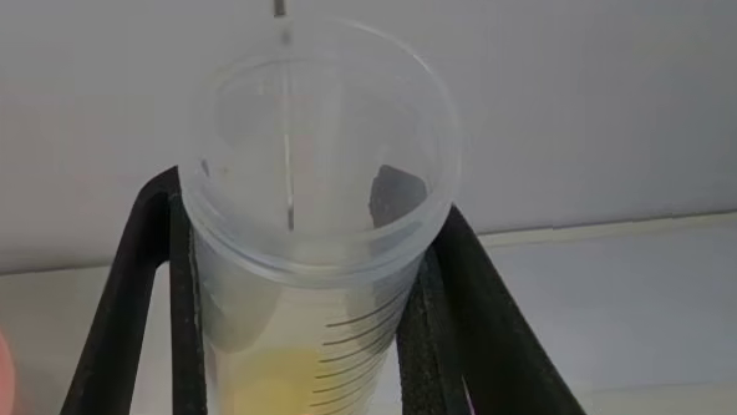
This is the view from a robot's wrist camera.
How far from the camera would you say the spot at (105, 191) is?
A: 0.454 m
B: 0.211 m
C: 0.974 m
D: 2.091 m
A: 0.454 m
Tell me the distance from the viewpoint to the spot at (676, 35).
A: 0.297 m
B: 0.439 m
C: 0.201 m
B: 0.439 m
what is distance of the spot at (680, 200) to the camera
A: 0.537 m
B: 0.295 m
C: 0.975 m
D: 1.772 m
A: 0.537 m
How far is the spot at (74, 120) from where the picture was taken?
A: 0.411 m
B: 0.679 m
C: 1.120 m
D: 1.849 m
A: 0.411 m
Can you tell how far the spot at (629, 15) is from the camera?
A: 0.211 m
B: 0.856 m
C: 0.425 m
D: 0.104 m
C: 0.425 m
